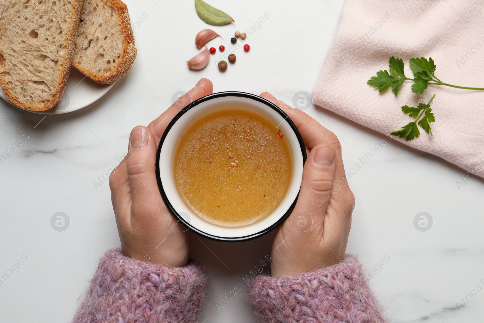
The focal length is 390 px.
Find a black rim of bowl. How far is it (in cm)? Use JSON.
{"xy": [173, 123], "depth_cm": 28.5}
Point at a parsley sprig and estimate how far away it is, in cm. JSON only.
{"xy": [420, 120], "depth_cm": 36.2}
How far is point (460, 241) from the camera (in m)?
0.39
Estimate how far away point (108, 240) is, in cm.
38.4
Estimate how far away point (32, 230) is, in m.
0.39
